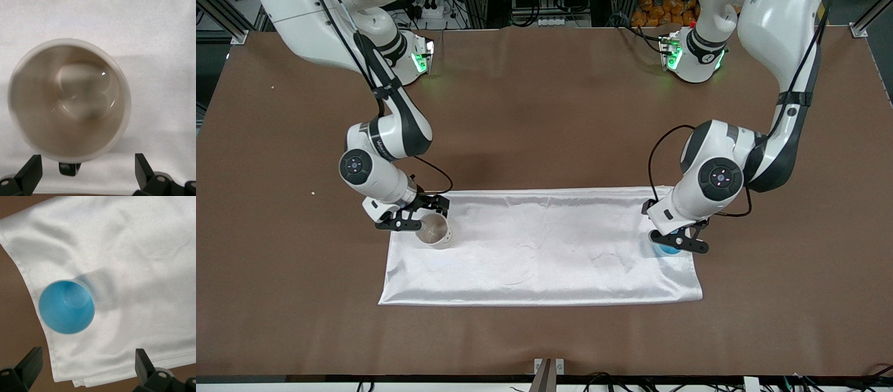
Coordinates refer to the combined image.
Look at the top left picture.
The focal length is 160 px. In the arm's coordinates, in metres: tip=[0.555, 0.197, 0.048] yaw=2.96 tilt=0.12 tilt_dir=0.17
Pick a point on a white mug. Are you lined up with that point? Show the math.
White mug: at (70, 100)
Going straight down, the gripper lands at: (89, 156)
Gap right in the image: about -0.029 m
Gap up in the image: about 0.052 m
Image right, in the arm's axes = (cos(yaw), sin(yaw)) = (cos(2.96), sin(2.96)) = (-0.984, 0.181)
Image up, in the arm's axes = (-sin(yaw), cos(yaw)) = (-0.181, -0.984)
Move = gap right * image right + gap up * image up = -0.029 * (-0.984, 0.181) + 0.052 * (-0.181, -0.984) = (0.019, -0.056) m
Goal = tip + move = (0.555, 0.197) + (0.019, -0.056) = (0.574, 0.141) m
Distance to move = sqrt(0.019^2 + (-0.056)^2) = 0.059 m
Lined up (within 0.02 m)? 0.059 >= 0.02, so no
